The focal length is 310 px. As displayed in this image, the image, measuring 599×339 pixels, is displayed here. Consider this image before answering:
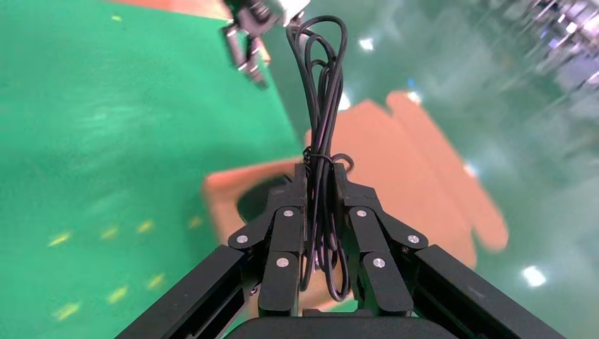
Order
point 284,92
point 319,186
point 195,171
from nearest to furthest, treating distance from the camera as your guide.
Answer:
point 319,186, point 195,171, point 284,92

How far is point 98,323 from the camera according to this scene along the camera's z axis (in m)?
0.350

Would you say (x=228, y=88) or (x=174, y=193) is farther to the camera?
(x=228, y=88)

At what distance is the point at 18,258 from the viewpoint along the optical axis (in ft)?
1.142

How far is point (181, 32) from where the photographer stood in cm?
68.7

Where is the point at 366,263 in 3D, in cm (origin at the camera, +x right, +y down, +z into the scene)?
(1.9, 2.6, 8.7)

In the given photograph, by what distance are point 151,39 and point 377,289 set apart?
0.709 m

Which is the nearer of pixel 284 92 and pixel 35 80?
pixel 35 80

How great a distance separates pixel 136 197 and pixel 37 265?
135 mm

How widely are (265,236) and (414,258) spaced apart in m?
0.047

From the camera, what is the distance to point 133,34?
61.4 cm

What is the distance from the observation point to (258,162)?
58.9cm

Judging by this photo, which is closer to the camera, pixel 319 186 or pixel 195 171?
pixel 319 186

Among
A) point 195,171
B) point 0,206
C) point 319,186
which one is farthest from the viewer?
point 195,171

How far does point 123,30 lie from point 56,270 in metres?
0.474

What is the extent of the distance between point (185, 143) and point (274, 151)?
17.2cm

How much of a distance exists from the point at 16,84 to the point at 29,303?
32.3 centimetres

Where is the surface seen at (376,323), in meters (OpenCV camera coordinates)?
(0.016, 0.032, 0.066)

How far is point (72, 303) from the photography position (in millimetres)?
349

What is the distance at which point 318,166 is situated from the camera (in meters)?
0.148

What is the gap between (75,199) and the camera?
1.336ft

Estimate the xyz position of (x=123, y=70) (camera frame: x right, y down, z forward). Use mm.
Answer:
(-323, -187, 556)

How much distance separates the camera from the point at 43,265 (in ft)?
1.164
